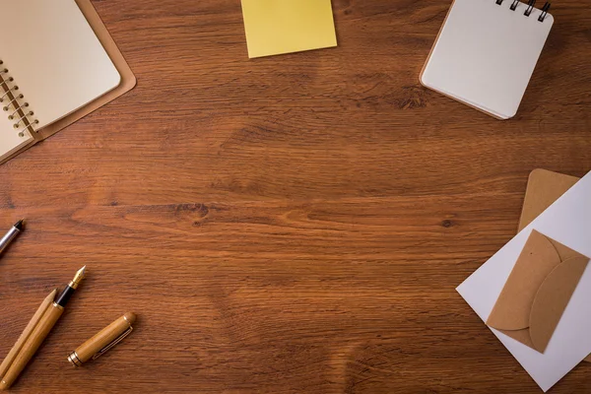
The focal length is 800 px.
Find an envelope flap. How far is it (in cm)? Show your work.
Pixel: (524, 284)
Edge pixels: (500, 329), (547, 237)
Size in pixels = √((547 − 500)² + (329 − 237)²) = 103 px
Real size ≈ 8.5 cm
Depth = focal length × real size ÷ size in pixels = 800 × 8.5 ÷ 103 = 66.0 cm
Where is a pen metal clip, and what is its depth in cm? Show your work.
Pixel: (113, 343)
Edge pixels: (93, 359), (132, 328)
Size in pixels = √((132 − 93)² + (359 − 328)²) = 50 px
Real size ≈ 4.2 cm
Depth = focal length × real size ÷ size in pixels = 800 × 4.2 ÷ 50 = 67.2 cm
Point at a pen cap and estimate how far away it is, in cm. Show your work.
Pixel: (103, 340)
Edge pixels: (72, 362), (135, 317)
Size in pixels = √((135 − 72)² + (362 − 317)²) = 77 px
Real size ≈ 6.4 cm
Depth = focal length × real size ÷ size in pixels = 800 × 6.4 ÷ 77 = 66.5 cm
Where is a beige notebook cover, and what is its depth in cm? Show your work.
Pixel: (544, 195)
Edge pixels: (544, 169), (585, 361)
Size in pixels = √((585 − 544)² + (361 − 169)²) = 196 px
Real size ≈ 16.3 cm
Depth = focal length × real size ÷ size in pixels = 800 × 16.3 ÷ 196 = 66.5 cm
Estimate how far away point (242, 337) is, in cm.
66.6
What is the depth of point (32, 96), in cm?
67.4
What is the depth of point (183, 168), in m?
0.68
